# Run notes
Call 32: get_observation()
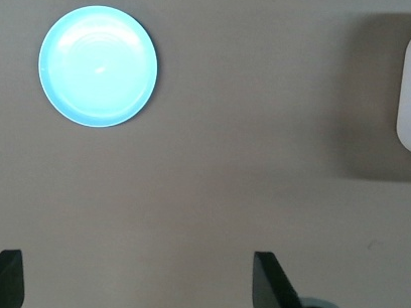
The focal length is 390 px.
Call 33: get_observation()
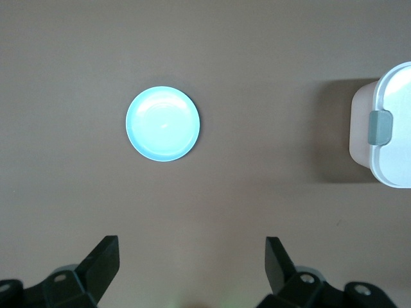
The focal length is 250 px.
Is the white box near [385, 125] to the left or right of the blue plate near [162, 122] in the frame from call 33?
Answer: right
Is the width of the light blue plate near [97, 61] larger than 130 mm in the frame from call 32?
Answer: yes
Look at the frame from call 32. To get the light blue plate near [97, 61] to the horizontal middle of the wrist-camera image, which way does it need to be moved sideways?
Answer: right
